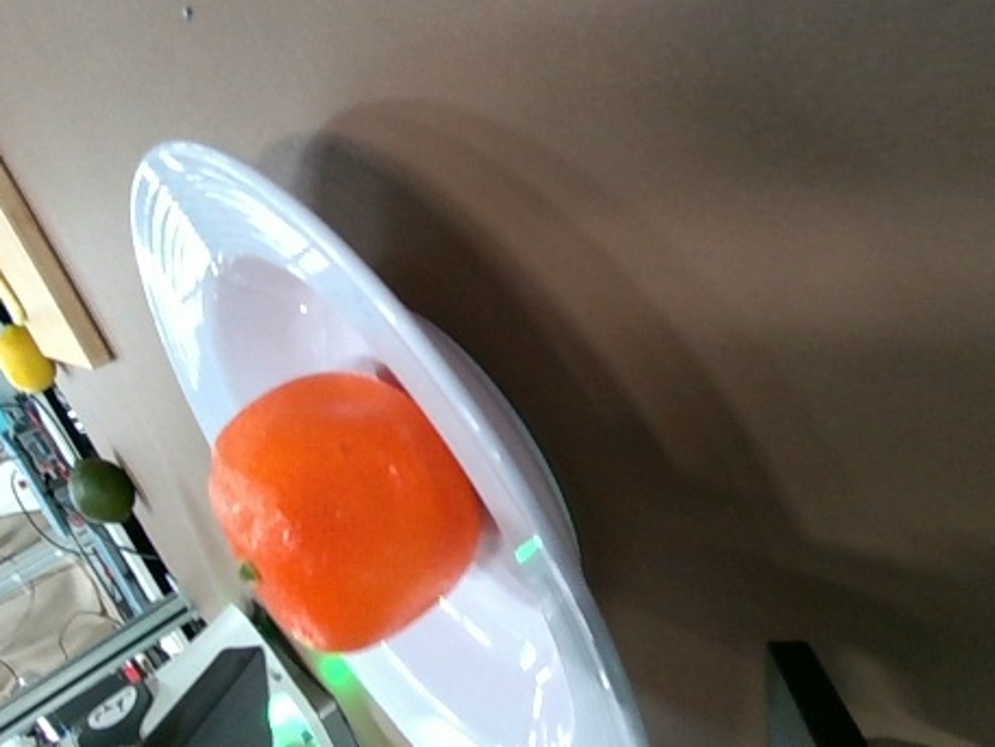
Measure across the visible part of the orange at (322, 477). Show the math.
Real size ≈ 6.7 cm
Edges: (268, 395), (416, 616)
Apparent size = √((416 - 268)² + (616 - 395)²) = 266 px
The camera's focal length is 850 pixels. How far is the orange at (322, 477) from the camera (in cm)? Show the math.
Depth = focal length · real size / apparent size = 850 · 6.7 / 266 = 21.4 cm
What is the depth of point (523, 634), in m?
0.229
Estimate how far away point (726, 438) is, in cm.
15.2
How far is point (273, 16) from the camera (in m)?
0.203
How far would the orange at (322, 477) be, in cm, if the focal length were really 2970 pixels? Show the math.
Depth = focal length · real size / apparent size = 2970 · 6.7 / 266 = 74.8 cm
